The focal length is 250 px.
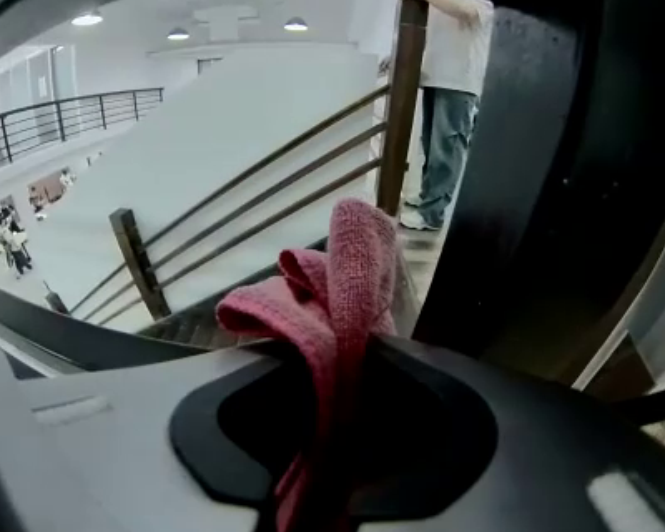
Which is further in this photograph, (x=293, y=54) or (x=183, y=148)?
(x=183, y=148)

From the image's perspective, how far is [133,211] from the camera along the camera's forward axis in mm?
1538

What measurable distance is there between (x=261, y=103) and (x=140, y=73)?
675.5 cm

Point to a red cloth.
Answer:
(331, 280)

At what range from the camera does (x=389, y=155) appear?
1168mm

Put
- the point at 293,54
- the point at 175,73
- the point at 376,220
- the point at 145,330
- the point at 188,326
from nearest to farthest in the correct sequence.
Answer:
the point at 376,220
the point at 293,54
the point at 188,326
the point at 145,330
the point at 175,73

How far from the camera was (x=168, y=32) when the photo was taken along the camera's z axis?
11.700ft

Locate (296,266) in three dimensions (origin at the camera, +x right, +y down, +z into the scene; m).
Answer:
(-0.015, 0.001, 0.108)

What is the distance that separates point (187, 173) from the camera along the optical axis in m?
1.356

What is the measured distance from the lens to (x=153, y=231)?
5.328 ft

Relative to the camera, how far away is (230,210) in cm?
147.6

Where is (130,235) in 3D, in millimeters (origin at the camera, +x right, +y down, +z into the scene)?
(-1499, -165, 1574)

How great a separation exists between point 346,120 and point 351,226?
50.08 inches

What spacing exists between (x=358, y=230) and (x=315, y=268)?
0.025 meters

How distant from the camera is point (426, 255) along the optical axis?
114.5cm

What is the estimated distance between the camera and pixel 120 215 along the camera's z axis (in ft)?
4.788

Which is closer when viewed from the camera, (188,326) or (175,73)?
(188,326)

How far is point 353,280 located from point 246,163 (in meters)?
1.431
